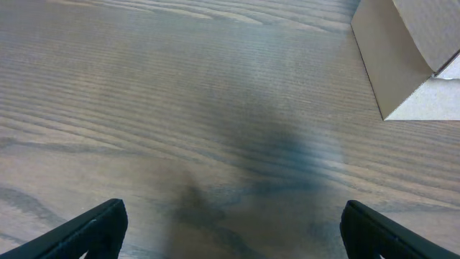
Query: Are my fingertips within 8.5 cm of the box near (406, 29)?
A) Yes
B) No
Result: B)
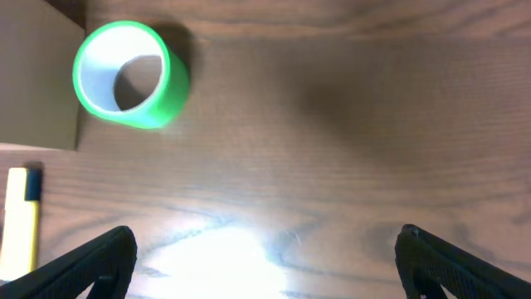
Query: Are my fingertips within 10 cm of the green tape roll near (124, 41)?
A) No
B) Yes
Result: A)
